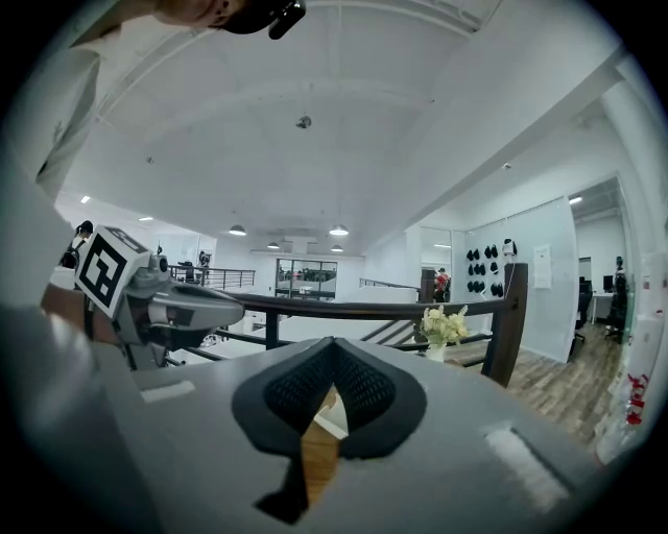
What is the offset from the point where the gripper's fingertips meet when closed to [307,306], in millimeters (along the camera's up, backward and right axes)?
(-147, -592, -120)

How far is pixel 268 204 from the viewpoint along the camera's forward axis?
14.052 feet

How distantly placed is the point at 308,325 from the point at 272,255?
5092mm

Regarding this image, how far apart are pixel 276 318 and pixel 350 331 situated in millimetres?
1624

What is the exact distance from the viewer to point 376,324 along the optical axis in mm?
2118

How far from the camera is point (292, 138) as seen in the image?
2.260 metres

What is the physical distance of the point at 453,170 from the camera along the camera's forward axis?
131.2cm

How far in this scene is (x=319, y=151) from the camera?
8.509ft

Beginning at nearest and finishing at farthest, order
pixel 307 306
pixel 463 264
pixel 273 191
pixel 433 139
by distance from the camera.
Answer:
1. pixel 307 306
2. pixel 433 139
3. pixel 463 264
4. pixel 273 191

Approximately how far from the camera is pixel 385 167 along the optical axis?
291.1 centimetres

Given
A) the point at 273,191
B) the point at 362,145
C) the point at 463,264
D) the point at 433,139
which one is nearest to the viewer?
the point at 433,139

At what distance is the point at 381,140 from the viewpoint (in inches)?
89.63

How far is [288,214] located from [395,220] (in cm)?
331.7

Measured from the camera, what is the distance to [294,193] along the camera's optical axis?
3824 mm

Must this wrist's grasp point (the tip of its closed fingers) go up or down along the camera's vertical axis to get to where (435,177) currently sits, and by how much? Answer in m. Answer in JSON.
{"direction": "up", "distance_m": 1.126}

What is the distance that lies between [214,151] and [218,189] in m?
1.338

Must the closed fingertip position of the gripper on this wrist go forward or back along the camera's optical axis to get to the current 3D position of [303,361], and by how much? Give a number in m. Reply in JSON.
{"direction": "back", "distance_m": 0.035}

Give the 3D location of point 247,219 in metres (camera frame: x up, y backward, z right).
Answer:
(1.531, -5.083, -3.107)

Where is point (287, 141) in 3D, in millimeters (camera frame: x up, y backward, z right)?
(2150, -2322, -844)

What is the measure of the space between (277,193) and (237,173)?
1105 mm

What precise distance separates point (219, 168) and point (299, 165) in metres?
1.835

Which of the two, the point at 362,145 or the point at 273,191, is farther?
the point at 273,191

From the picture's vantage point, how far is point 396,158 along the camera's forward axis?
8.638 ft

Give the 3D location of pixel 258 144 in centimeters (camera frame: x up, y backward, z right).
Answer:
(216.9, -231.8, -141.0)

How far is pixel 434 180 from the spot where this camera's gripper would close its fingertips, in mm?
2301

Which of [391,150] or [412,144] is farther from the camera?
[391,150]

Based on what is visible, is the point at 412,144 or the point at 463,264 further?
the point at 463,264
